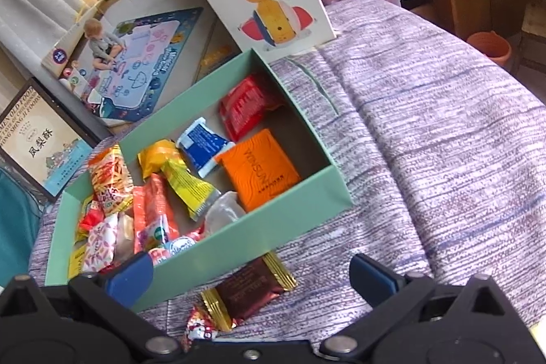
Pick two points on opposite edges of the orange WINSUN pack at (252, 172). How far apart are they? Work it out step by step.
Physical span ~ 5.6 cm
Edge pixels: (233, 184), (284, 153)
Span in the image = sqrt((284 - 233)**2 + (184 - 153)**2) = 60 px
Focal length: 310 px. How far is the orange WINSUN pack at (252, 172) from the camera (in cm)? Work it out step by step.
Distance = focal length * physical span / span in the image = 310 * 5.6 / 60 = 28.9 cm
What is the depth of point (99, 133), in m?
0.596
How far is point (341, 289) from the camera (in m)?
0.205
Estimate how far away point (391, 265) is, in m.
0.194
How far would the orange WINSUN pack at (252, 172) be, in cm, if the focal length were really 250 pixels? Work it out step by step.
Distance = focal length * physical span / span in the image = 250 * 5.6 / 60 = 23.3 cm
